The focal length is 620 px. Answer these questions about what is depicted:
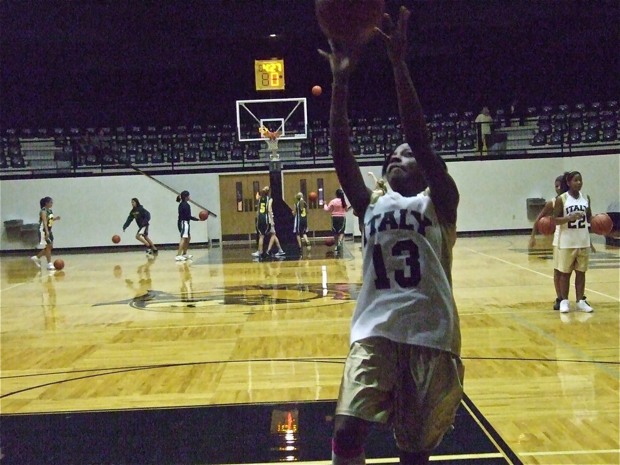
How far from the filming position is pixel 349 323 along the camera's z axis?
6797mm

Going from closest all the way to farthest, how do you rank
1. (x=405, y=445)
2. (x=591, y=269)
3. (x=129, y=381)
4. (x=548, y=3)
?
1. (x=405, y=445)
2. (x=129, y=381)
3. (x=591, y=269)
4. (x=548, y=3)

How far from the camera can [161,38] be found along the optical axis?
716 inches

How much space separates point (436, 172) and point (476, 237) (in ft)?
57.1

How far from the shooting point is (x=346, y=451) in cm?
217

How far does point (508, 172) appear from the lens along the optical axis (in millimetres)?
19531

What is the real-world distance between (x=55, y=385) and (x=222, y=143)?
17.7 meters

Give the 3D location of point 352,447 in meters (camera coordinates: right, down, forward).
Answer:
(0.15, 0.75, 2.17)

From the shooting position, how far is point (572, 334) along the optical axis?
5.84 m

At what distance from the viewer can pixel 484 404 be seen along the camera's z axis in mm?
3961

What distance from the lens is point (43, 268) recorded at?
47.1 feet

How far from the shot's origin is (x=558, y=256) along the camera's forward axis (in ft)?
22.7

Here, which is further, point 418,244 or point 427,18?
point 427,18

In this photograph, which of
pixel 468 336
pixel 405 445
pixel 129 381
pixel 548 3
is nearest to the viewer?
pixel 405 445

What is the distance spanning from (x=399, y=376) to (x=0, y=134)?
22.2 m

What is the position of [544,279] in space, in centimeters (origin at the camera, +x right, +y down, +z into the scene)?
(358, 71, 949)

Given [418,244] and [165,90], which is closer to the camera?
[418,244]

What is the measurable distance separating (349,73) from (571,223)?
5.20 meters

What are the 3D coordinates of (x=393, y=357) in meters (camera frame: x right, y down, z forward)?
(0.30, 0.45, 2.24)

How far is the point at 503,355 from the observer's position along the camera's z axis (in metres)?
5.15

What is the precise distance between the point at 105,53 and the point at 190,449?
63.2 feet

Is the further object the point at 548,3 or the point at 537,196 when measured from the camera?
the point at 537,196

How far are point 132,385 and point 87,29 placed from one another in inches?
563
